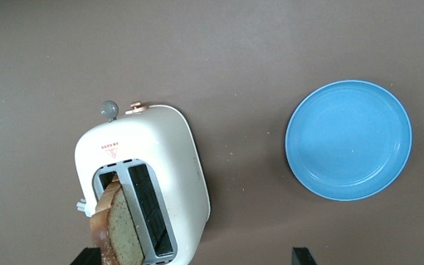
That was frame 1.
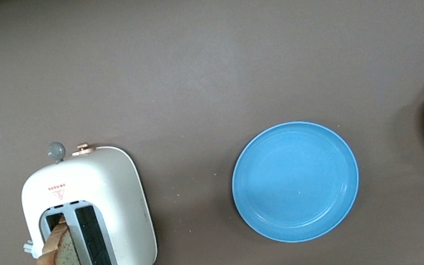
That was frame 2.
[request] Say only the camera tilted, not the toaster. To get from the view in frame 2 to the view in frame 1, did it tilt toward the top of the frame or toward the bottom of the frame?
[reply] toward the bottom of the frame
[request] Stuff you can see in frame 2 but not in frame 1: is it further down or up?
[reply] up
